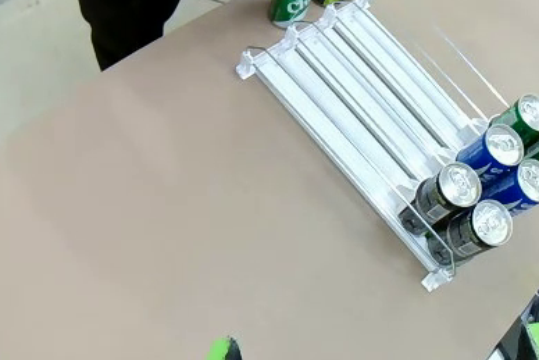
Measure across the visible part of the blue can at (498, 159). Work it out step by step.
True span ≈ 5.0 cm
Endpoints: (480, 138), (509, 172)
Span in pixels = √((509 − 480)² + (172 − 138)²) = 45 px
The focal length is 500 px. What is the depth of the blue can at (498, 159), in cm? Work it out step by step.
Distance from the camera = focal length × true span / span in pixels = 500 × 5.0 / 45 = 55.6 cm
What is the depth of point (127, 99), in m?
0.577
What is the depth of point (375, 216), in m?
0.629
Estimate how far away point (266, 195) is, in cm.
59.4
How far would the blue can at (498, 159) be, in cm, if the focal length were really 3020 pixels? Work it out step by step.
Distance from the camera = focal length × true span / span in pixels = 3020 × 5.0 / 45 = 335.6 cm
